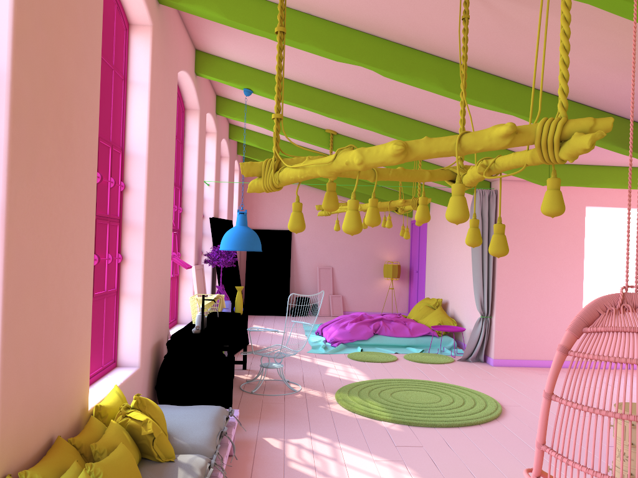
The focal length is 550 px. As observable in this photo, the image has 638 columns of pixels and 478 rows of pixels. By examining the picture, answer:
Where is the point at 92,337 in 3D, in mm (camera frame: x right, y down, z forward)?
(-1668, 676, 4069)

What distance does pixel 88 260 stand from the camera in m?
3.32

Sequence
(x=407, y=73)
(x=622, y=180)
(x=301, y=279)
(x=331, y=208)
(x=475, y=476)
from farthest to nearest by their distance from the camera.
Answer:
1. (x=301, y=279)
2. (x=622, y=180)
3. (x=407, y=73)
4. (x=475, y=476)
5. (x=331, y=208)

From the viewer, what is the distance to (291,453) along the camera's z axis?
4.71 m

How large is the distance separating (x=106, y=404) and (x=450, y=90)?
369cm

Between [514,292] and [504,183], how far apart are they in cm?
172

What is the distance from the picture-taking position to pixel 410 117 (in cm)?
683

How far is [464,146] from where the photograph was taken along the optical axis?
2376 mm

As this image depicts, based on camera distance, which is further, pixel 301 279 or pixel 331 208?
pixel 301 279

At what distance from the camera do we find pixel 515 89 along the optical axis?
4.88 metres

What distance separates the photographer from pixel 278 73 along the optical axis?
10.5ft

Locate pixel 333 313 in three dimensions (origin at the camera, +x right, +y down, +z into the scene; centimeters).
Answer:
(38, 178, 1429)

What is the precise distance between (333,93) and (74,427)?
194 inches

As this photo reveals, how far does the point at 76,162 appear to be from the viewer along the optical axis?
3.08 meters

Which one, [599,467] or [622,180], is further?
[622,180]

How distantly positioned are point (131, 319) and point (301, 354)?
479 cm

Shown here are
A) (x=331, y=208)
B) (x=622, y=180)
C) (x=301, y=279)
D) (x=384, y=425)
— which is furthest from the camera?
(x=301, y=279)

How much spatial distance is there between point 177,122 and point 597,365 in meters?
7.29

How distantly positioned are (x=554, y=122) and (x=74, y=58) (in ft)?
8.04

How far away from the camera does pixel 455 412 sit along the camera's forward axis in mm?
5916

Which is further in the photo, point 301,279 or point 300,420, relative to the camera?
point 301,279

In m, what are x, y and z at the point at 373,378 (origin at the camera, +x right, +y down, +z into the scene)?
(0.75, 1.82, 7.57)

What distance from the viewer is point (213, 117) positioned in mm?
8507
